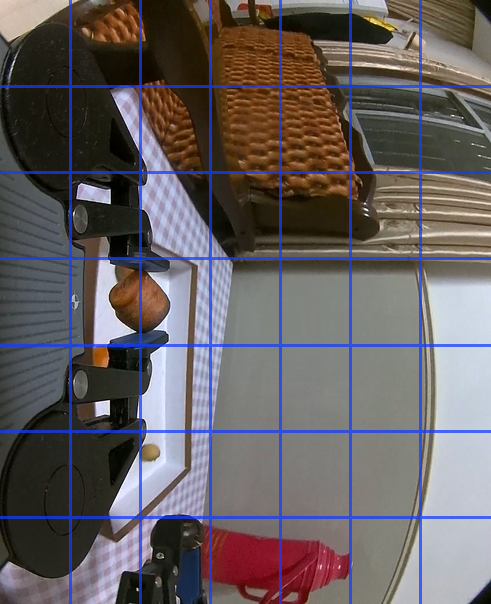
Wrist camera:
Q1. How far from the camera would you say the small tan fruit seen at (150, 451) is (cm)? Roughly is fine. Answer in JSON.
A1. {"value_cm": 33}

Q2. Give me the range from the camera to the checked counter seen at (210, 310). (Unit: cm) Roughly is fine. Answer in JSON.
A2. {"value_cm": 61}

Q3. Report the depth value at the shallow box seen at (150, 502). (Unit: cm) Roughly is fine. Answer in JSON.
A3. {"value_cm": 28}

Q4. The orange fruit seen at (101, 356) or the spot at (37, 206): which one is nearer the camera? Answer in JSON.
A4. {"value": "spot at (37, 206)"}

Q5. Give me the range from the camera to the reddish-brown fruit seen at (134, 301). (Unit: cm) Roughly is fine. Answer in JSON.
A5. {"value_cm": 12}

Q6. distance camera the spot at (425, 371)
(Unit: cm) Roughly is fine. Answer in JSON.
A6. {"value_cm": 58}

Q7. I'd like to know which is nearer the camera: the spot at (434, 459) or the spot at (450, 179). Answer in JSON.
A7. {"value": "spot at (434, 459)"}

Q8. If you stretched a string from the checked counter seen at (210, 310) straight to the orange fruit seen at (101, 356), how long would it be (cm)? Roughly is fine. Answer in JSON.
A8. {"value_cm": 37}

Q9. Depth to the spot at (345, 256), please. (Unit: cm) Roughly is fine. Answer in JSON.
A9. {"value_cm": 70}

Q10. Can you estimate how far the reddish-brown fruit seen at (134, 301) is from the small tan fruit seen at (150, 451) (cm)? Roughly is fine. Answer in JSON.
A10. {"value_cm": 29}

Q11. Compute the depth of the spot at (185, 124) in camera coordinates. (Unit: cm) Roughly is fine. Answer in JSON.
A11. {"value_cm": 69}

